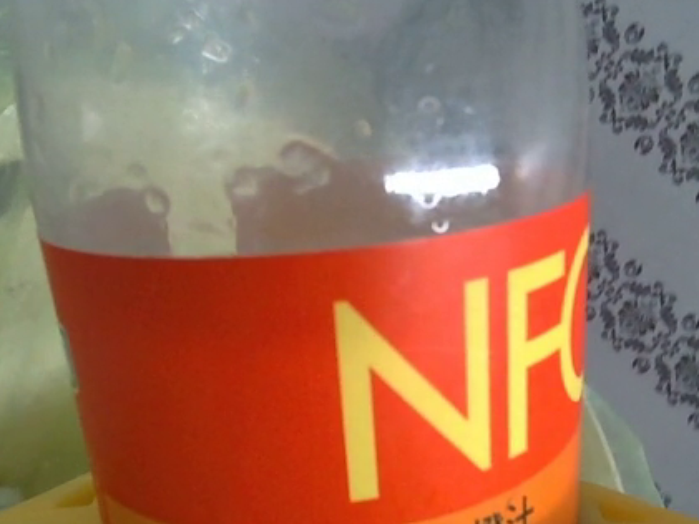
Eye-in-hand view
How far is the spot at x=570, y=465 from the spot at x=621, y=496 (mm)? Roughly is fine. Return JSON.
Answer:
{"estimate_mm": 25}
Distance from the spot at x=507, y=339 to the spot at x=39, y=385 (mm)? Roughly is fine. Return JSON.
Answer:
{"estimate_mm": 327}
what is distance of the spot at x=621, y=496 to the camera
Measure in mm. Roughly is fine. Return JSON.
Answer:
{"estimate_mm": 82}
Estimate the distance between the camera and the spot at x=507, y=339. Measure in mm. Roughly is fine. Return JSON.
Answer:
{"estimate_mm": 52}
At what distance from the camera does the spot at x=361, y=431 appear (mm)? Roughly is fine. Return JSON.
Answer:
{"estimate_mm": 50}
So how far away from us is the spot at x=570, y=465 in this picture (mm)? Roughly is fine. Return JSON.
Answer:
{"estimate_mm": 63}
